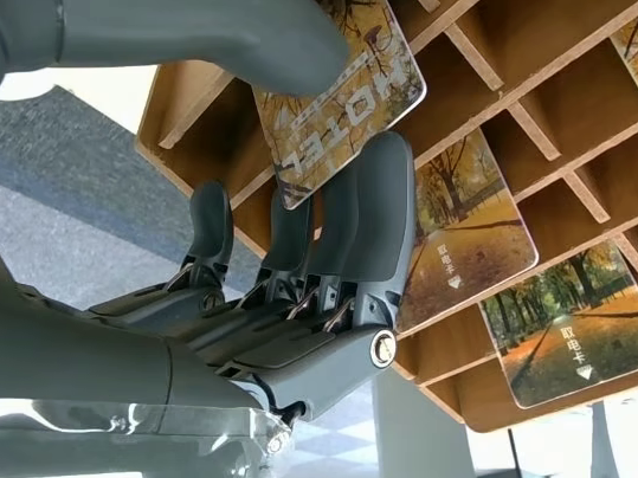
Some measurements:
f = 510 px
depth of the surface at <493, 276>: 15.4 centimetres
the surface at <612, 258> depth value: 17.0 centimetres
direct distance the surface at <430, 215>–the surface at <493, 276>: 3.1 centimetres
depth reading for the surface at <430, 215>: 17.2 centimetres
the surface at <444, 294> camera depth: 16.6 centimetres
the surface at <444, 217> depth estimate: 16.8 centimetres
viewer distance to the surface at <493, 254>: 15.4 centimetres
